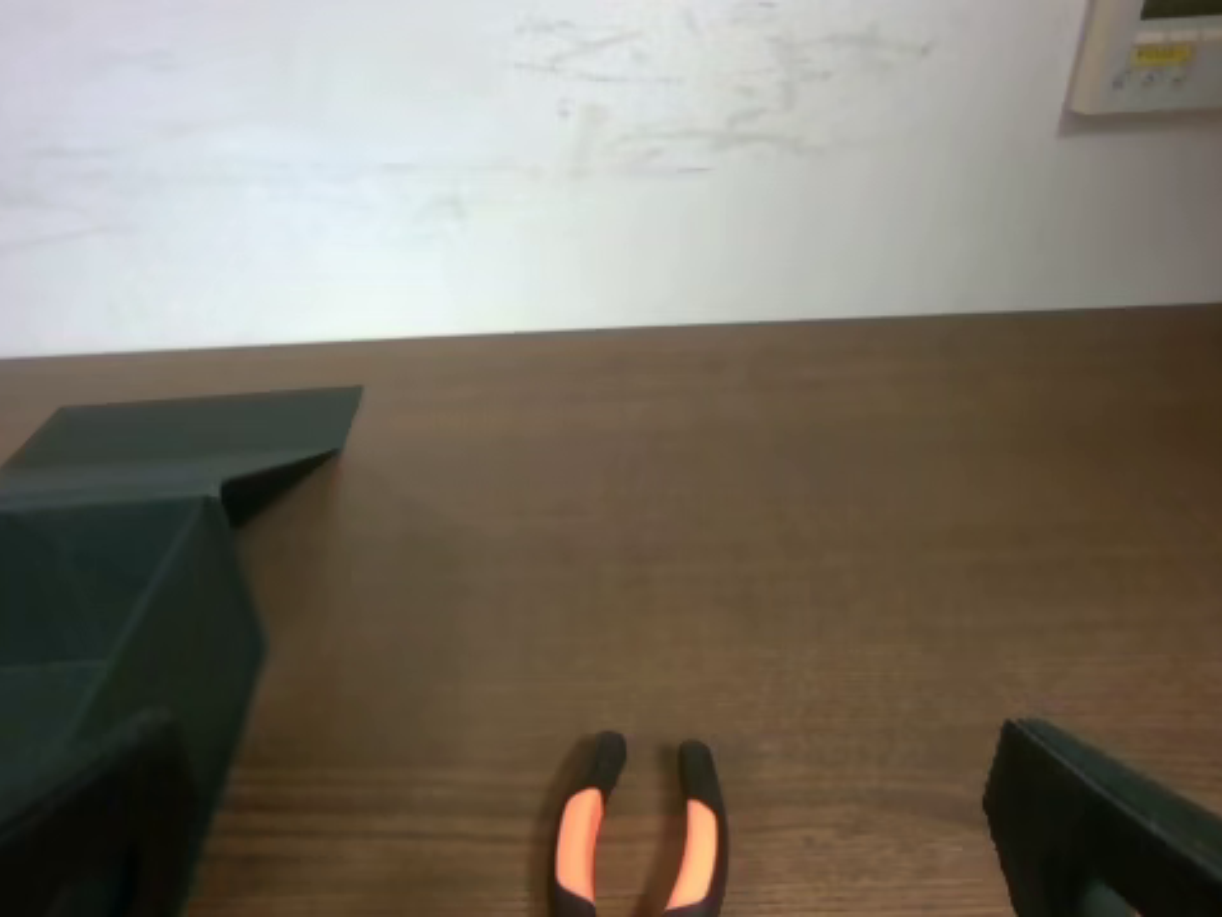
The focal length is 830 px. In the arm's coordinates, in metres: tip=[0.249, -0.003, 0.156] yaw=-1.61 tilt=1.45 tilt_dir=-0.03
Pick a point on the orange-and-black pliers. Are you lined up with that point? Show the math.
Orange-and-black pliers: pixel (701, 880)
Going straight down, the gripper lands: below the image
Offset right in the image ≈ 0.025 m
Offset up in the image ≈ 0.077 m
Image right, in the arm's axes = (cos(yaw), sin(yaw)) = (cos(-1.61), sin(-1.61)) = (-0.039, -0.999)
Image up, in the arm's axes = (-sin(yaw), cos(yaw)) = (0.999, -0.039)
Move = offset right × image right + offset up × image up = 0.025 × (-0.039, -0.999) + 0.077 × (0.999, -0.039) = (0.076, -0.028) m
Goal = tip + move = (0.249, -0.003) + (0.076, -0.028) = (0.325, -0.031) m
Length of the move = √(0.076² + (-0.028)²) = 0.081 m
Lined up (within 0.02 m)? 0.081 ≥ 0.02, so no
